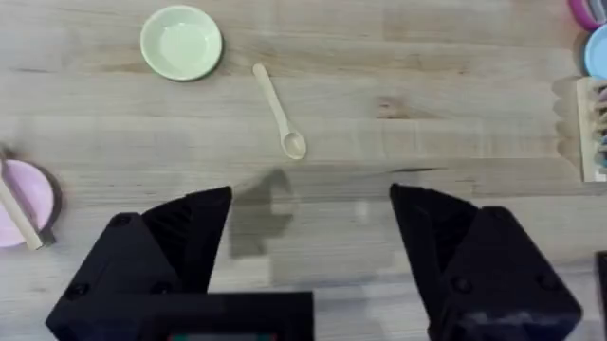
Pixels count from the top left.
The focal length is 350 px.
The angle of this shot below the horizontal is 81°.
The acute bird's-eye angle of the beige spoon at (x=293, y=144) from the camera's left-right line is 61°.
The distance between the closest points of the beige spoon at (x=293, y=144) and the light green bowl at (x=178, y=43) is 3.5 centimetres.
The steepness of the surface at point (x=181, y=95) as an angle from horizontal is 0°.
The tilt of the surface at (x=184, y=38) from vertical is 89°.
